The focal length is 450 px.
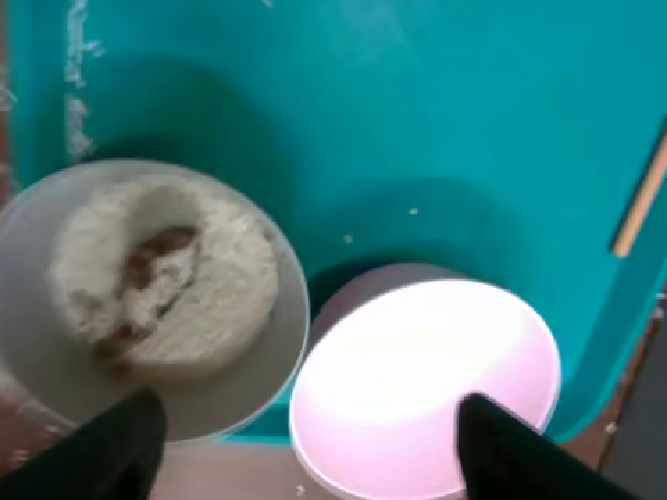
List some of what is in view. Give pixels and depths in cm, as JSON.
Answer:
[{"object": "bowl", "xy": [138, 300], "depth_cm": 18.2}]

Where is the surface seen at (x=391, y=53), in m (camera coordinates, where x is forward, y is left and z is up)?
(0.188, -0.024, 0.081)

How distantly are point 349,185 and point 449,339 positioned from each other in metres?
0.09

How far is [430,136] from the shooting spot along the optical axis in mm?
203

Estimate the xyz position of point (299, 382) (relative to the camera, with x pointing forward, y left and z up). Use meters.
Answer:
(0.188, 0.014, -0.055)

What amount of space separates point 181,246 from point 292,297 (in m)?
0.05

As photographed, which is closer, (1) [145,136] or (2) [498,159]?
(1) [145,136]

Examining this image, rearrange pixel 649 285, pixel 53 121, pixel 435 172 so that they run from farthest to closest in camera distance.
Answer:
1. pixel 649 285
2. pixel 435 172
3. pixel 53 121

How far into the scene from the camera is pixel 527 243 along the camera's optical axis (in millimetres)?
231

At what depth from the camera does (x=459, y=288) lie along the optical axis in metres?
0.19

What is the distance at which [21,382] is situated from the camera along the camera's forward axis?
0.17 m

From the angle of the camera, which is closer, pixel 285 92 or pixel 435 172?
pixel 285 92

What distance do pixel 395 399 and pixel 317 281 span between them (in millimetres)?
72

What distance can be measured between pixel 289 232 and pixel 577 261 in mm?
151

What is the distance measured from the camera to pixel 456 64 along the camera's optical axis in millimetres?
194

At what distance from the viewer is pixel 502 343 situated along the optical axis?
218mm

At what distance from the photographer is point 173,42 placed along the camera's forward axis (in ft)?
0.57

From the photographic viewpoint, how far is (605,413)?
288 millimetres
